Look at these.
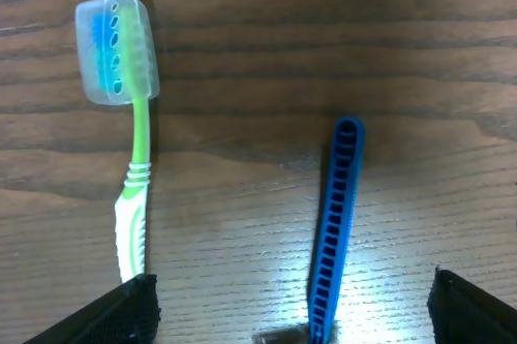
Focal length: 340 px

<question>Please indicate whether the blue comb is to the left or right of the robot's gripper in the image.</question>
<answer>Right</answer>
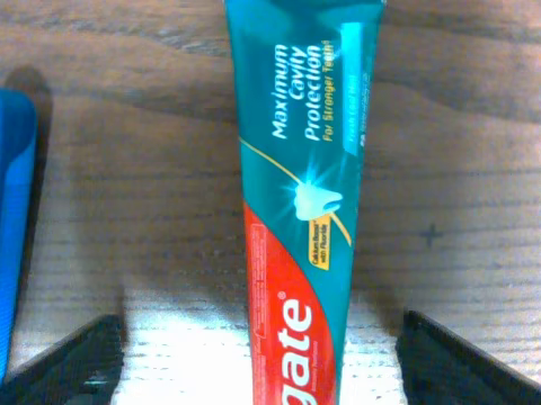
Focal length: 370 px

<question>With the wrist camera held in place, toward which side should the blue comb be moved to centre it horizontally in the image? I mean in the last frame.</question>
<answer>Right</answer>
